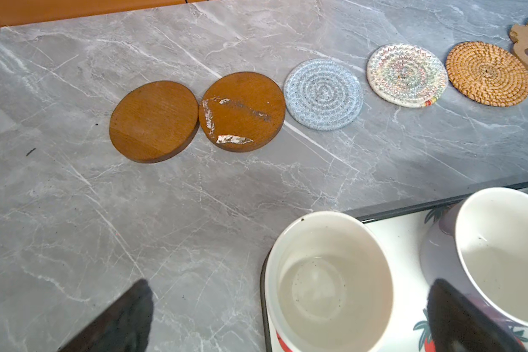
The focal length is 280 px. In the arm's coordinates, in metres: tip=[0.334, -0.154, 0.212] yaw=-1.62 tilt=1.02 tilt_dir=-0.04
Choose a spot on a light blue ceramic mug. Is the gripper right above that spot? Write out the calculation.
Light blue ceramic mug: pixel (327, 272)
Going straight down, the gripper lands at: (289, 314)
Gap right in the picture: about 0.036 m
Gap up in the picture: about 0.031 m
Picture right, in the arm's axes = (cos(yaw), sin(yaw)) = (cos(-1.62), sin(-1.62)) = (-0.049, -0.999)
Picture up, in the arm's axes = (-sin(yaw), cos(yaw)) = (0.999, -0.049)
Move = gap right * picture right + gap up * picture up = 0.036 * (-0.049, -0.999) + 0.031 * (0.999, -0.049) = (0.029, -0.037) m
Target = tip + move = (0.334, -0.154) + (0.029, -0.037) = (0.363, -0.191) m
Distance to move = sqrt(0.029^2 + (-0.037)^2) = 0.047 m
Lined up (within 0.02 m)? 0.047 >= 0.02, so no
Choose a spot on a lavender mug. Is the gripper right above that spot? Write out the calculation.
Lavender mug: pixel (500, 246)
Going straight down, the gripper lands at: (289, 314)
Gap right in the picture: about 0.194 m
Gap up in the picture: about 0.048 m
Picture right, in the arm's axes = (cos(yaw), sin(yaw)) = (cos(-1.62), sin(-1.62)) = (-0.049, -0.999)
Picture up, in the arm's axes = (-sin(yaw), cos(yaw)) = (0.999, -0.049)
Move = gap right * picture right + gap up * picture up = 0.194 * (-0.049, -0.999) + 0.048 * (0.999, -0.049) = (0.038, -0.196) m
Target = tip + move = (0.334, -0.154) + (0.038, -0.196) = (0.372, -0.350) m
Distance to move = sqrt(0.038^2 + (-0.196)^2) = 0.200 m
Lined up (within 0.02 m)? 0.200 >= 0.02, so no
